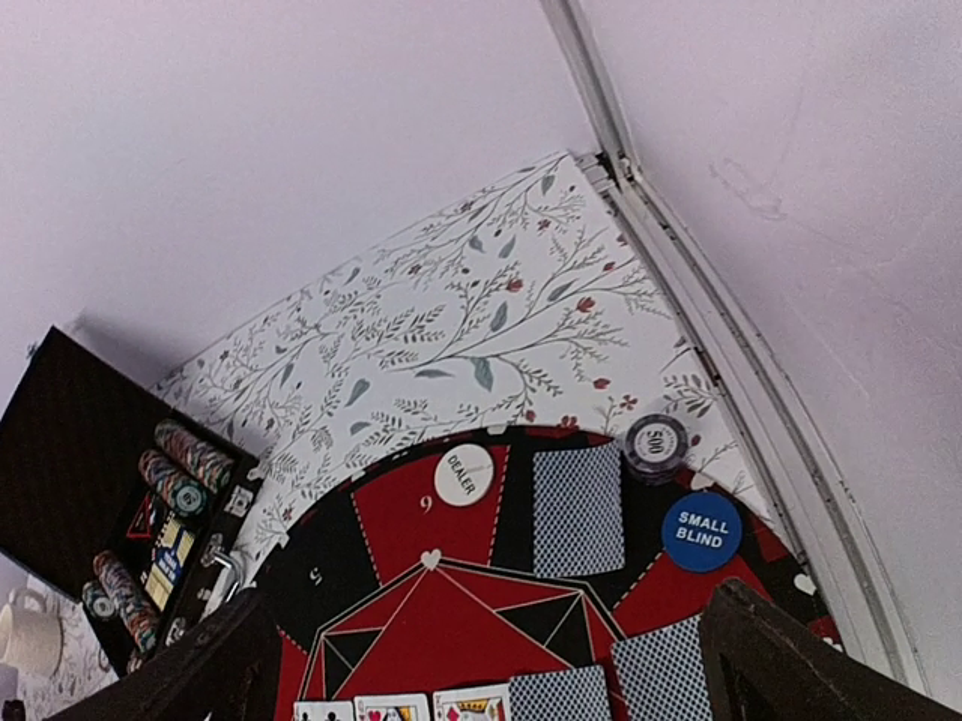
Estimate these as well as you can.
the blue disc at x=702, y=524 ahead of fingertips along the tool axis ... 14.1 centimeters.
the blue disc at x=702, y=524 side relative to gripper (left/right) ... Right.
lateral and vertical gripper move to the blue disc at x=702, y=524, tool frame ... Right 12.7 centimeters, down 11.6 centimeters.
